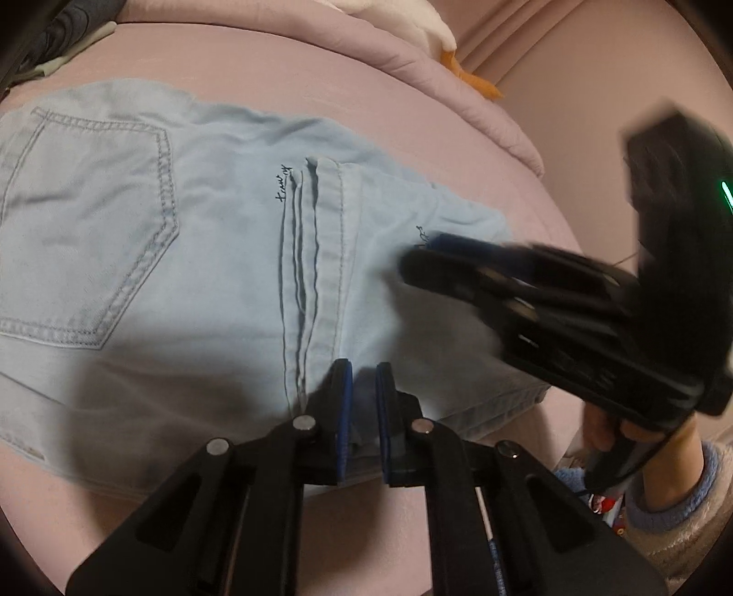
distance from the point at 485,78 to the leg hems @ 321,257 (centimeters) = 167.5
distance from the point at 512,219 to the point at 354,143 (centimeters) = 27.2
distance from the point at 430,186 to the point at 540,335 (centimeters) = 16.1
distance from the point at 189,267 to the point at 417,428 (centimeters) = 9.8
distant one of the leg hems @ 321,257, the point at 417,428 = leg hems @ 321,257
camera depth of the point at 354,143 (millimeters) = 172
